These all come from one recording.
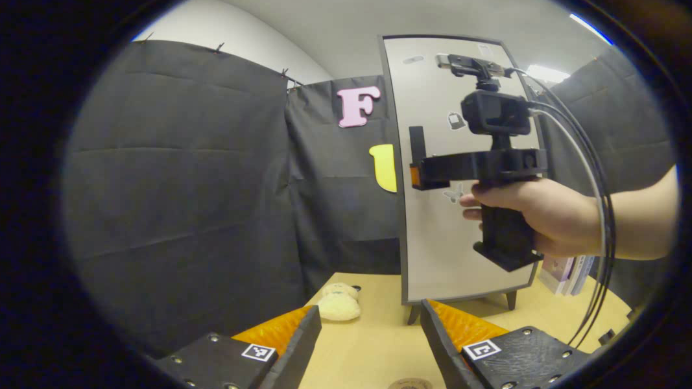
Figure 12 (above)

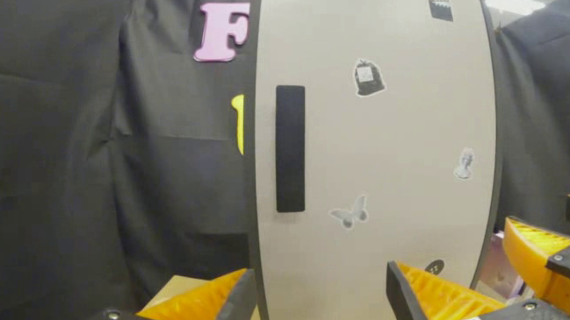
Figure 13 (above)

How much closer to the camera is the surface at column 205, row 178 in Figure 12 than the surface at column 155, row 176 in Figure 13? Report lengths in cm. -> 18
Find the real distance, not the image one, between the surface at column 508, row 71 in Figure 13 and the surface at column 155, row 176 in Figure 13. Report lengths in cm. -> 159
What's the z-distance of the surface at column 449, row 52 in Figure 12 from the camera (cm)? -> 37
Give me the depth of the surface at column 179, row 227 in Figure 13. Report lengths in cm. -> 102
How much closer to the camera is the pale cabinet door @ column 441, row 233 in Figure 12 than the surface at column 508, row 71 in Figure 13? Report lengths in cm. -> 48
